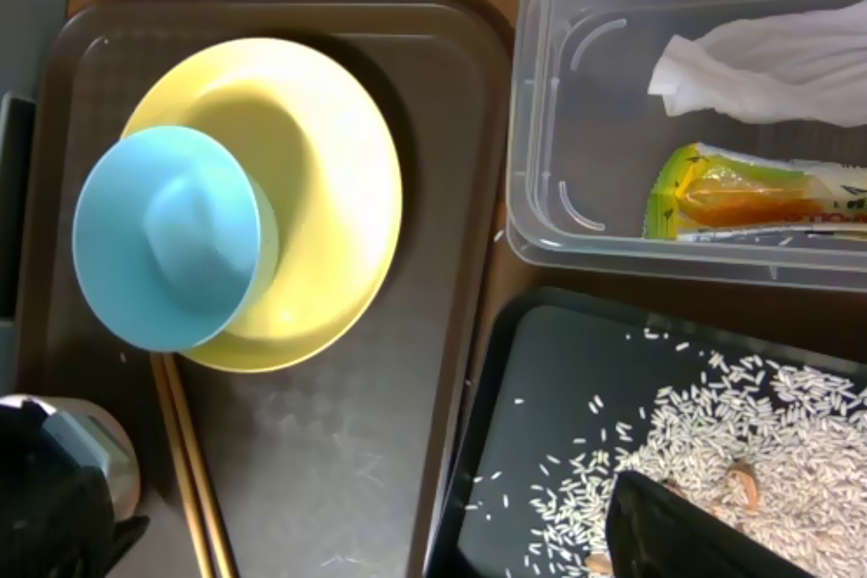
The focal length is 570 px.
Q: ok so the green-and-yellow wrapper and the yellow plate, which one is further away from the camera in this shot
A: The yellow plate
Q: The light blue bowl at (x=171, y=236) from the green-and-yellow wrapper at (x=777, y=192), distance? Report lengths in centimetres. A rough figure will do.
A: Approximately 31 centimeters
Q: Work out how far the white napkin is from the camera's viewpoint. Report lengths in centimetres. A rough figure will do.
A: Approximately 23 centimeters
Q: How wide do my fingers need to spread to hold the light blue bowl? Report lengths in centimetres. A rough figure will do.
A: Approximately 11 centimeters
